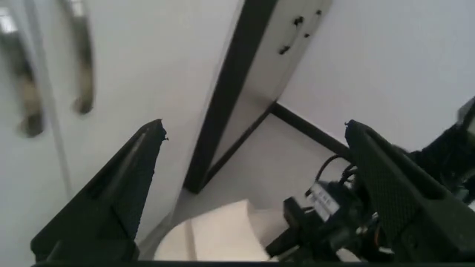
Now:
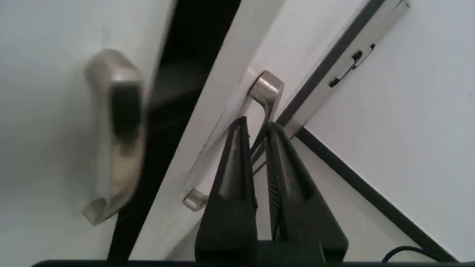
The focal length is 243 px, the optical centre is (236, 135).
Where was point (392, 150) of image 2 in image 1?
[362, 108]
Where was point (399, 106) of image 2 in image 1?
[360, 65]
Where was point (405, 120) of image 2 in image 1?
[368, 78]
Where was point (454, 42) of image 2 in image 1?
out of view
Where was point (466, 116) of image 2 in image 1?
[417, 64]
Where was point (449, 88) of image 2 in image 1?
[399, 41]
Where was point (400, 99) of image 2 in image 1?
[359, 58]
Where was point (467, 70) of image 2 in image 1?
[411, 22]
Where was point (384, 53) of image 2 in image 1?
[337, 18]
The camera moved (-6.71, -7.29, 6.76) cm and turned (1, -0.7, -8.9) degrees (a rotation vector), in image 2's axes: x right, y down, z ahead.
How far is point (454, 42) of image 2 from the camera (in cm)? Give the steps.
Same point in image 1: out of view, so can't triangulate
Estimated depth ≈ 76.7 cm
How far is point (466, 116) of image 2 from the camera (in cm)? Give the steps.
Same point in image 1: (417, 64)
Lens distortion: too large to triangulate
Estimated depth ≈ 80.5 cm
